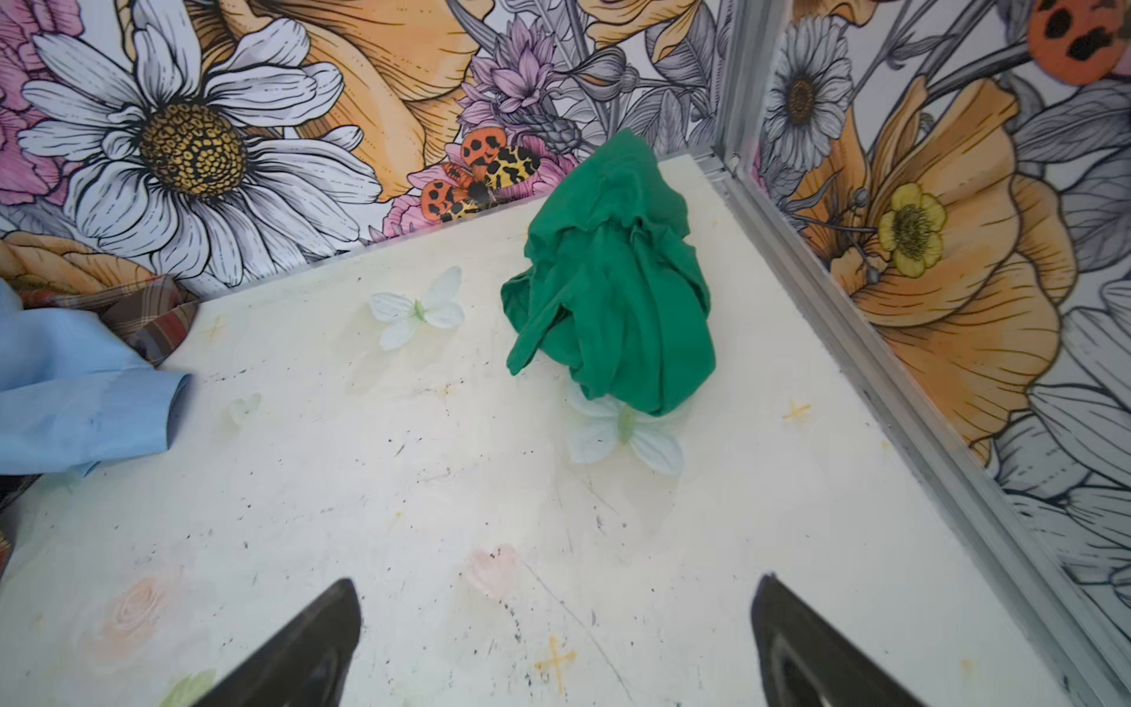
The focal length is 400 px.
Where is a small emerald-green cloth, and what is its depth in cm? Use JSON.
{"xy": [610, 298], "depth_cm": 26.6}
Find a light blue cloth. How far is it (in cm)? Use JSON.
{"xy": [84, 396], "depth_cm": 36.4}
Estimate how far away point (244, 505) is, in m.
0.332
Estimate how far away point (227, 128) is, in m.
0.385
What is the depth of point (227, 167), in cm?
41.1
